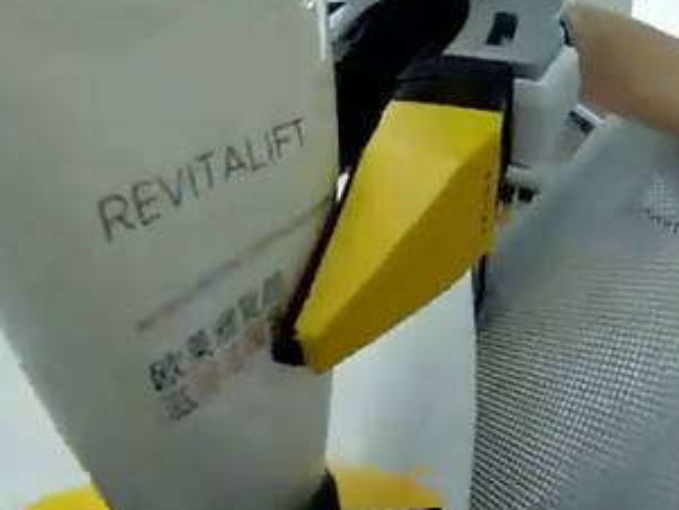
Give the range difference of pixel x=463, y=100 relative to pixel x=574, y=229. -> roughly -0.200 m
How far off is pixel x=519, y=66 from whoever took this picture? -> roughly 0.089 m
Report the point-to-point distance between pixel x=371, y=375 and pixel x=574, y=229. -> roughly 0.161 m
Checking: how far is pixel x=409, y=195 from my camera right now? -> roughly 0.067 m
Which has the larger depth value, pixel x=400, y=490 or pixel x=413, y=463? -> pixel x=413, y=463
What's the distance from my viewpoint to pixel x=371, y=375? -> roughly 0.236 m
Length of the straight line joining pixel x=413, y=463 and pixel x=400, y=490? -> roughly 0.118 m
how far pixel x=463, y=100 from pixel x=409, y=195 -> roughly 0.026 m
